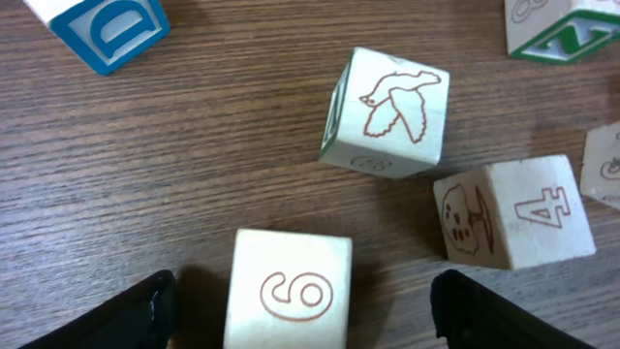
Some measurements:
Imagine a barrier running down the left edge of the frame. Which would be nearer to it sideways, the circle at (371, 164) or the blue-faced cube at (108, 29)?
the blue-faced cube
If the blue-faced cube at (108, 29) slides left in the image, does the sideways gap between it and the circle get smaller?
no
